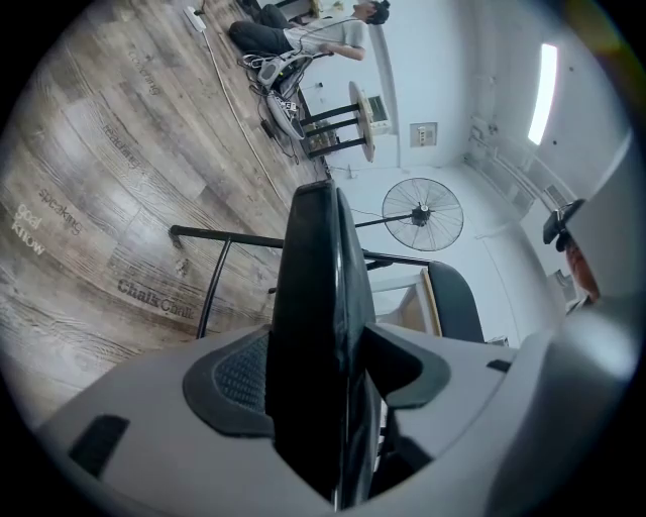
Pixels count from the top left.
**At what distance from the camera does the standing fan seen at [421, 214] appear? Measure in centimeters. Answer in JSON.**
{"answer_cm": 129.8}

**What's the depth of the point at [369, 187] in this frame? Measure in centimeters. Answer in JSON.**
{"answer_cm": 297.1}

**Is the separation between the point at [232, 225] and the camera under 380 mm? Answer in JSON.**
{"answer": false}

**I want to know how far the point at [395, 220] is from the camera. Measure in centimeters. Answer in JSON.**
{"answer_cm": 141.6}

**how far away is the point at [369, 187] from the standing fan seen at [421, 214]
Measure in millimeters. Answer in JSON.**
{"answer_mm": 1959}

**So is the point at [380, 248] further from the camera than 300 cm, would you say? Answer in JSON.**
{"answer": false}

